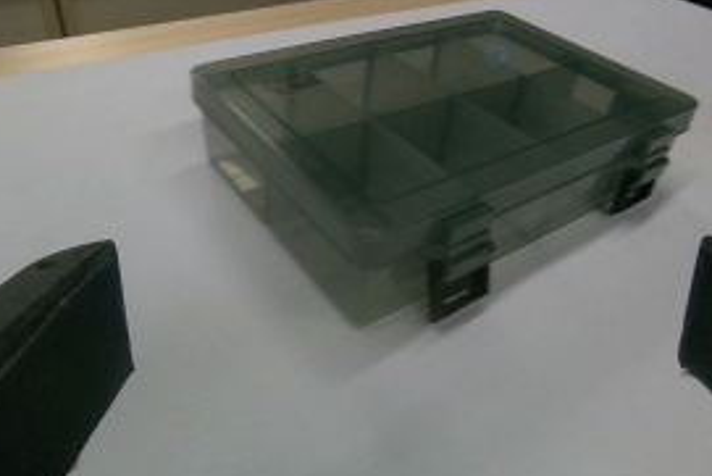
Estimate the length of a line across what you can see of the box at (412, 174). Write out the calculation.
Actual size ≈ 20.0 cm
Opposite edges: (249, 204), (686, 124)
Size in the image = √((686 - 249)² + (204 - 124)²) = 444 px
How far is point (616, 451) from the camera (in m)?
0.17
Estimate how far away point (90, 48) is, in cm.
41.8
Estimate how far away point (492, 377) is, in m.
0.19
